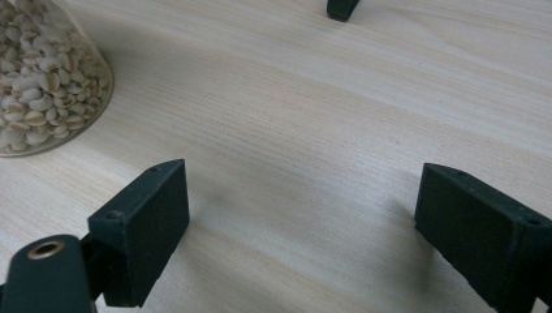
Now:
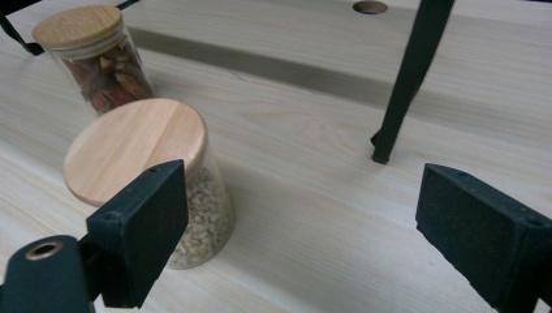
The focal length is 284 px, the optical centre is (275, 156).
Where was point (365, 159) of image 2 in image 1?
[316, 16]
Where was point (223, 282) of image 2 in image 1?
[79, 173]
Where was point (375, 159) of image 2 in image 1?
[332, 15]
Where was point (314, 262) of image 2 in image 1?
[224, 144]
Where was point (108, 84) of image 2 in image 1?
out of view
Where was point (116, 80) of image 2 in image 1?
out of view
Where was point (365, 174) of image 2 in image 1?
[315, 33]
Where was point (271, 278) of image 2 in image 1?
hidden
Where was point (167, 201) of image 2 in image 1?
on the gripper
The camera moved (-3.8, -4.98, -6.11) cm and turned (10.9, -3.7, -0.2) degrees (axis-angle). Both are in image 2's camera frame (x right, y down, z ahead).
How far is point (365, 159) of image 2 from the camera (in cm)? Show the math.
In image 1: (316, 16)
Lens distortion: small
Corrected for the turn = (316, 16) rotated by (-10.9, 3.7, 0.2) degrees = (332, 77)
Disparity in y = 77 - 159 = -82 px
Pixels from centre = 77 - 156 = -79 px
Depth = (focal length · move down - pixels from centre · move ahead) / disparity = (284 · (-4.98) - (-79) · (-6.11)) / (-82) = (-1414.32 - 482.69) / (-82) = -1897.01 / (-82) = 23.1 cm
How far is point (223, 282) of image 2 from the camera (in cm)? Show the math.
In image 1: (79, 173)
Lens distortion: small
Corrected for the turn = (79, 173) rotated by (-10.9, 3.7, 0.2) degrees = (100, 226)
Disparity in x = 100 - 223 = -123 px
Pixels from centre = 100 - 275 = -175 px
Depth = (focal length · move right - pixels from centre · move ahead) / disparity = (284 · (-3.8) - (-175) · (-6.11)) / (-123) = (-1079.2 - 1069.25) / (-123) = -2148.45 / (-123) = 17.5 cm
